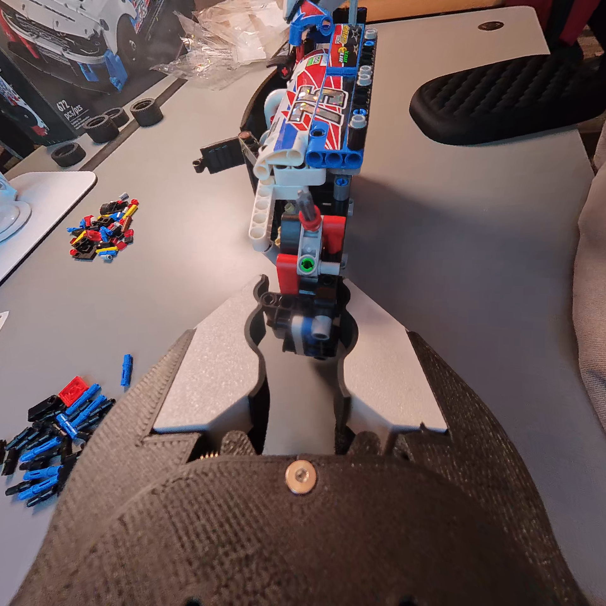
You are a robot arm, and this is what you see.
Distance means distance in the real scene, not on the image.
the spot at pixel (82, 152)–the spot at pixel (583, 205) distance - 0.612 m.
the spot at pixel (90, 422)–the spot at pixel (361, 453) distance - 0.203 m.
the spot at pixel (221, 61)–the spot at pixel (603, 310) distance - 0.616 m.
the spot at pixel (555, 93) camera range - 0.254 m.
extra depth of the spot at pixel (82, 152) over the spot at pixel (361, 453) - 0.331 m.
viewer distance to the spot at pixel (603, 310) - 0.153 m.
the spot at pixel (583, 205) distance from lens - 0.207 m.
distance from camera to the spot at pixel (221, 61) - 0.449 m.
